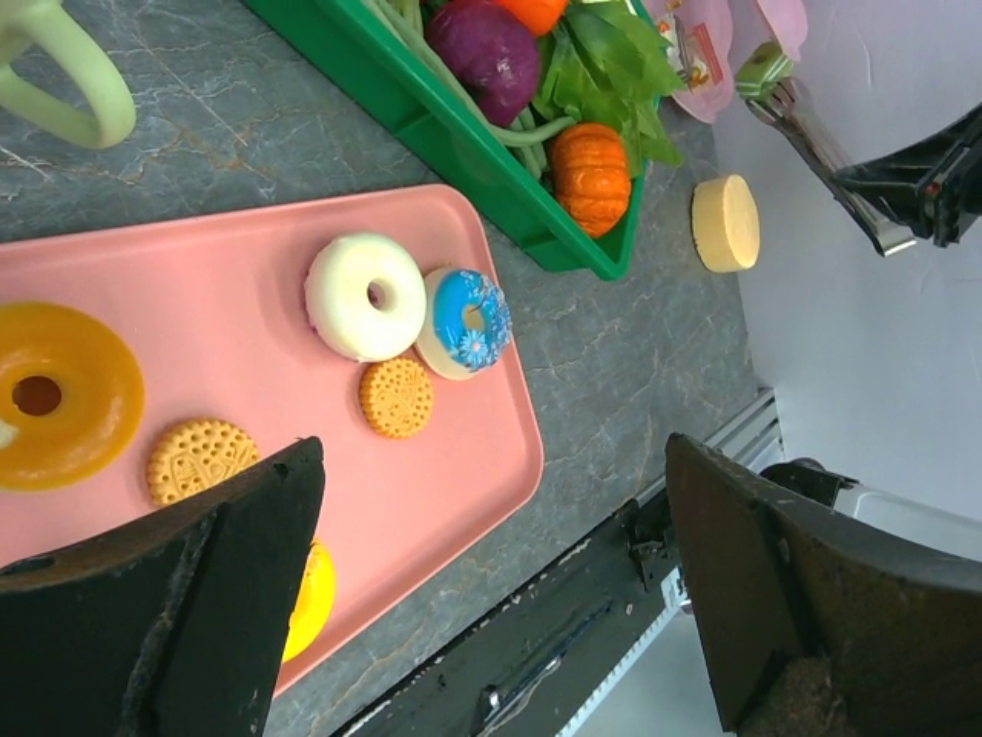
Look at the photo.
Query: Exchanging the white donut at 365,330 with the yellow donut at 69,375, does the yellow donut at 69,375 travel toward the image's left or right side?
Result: right
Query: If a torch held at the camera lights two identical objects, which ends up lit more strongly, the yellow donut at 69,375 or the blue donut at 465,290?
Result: the yellow donut
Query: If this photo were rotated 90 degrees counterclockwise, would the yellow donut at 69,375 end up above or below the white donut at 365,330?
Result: below
